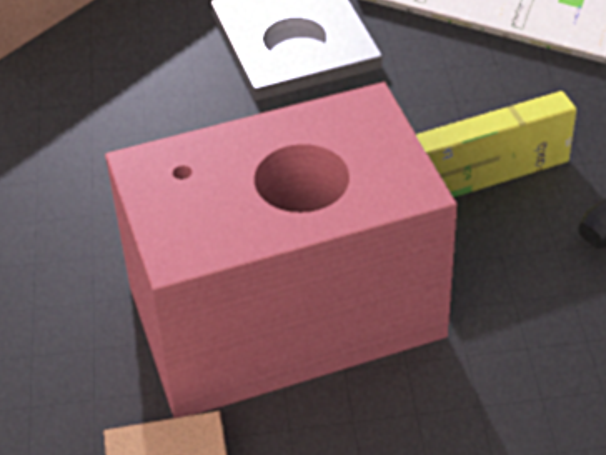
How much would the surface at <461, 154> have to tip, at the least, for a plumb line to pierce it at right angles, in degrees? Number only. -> 90
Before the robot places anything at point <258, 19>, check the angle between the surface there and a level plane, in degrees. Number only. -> 1
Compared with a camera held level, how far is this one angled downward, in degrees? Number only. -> 48
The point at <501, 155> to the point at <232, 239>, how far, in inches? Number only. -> 6
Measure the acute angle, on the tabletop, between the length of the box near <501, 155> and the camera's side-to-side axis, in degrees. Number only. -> 21
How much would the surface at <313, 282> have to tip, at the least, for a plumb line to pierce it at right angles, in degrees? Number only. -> 90
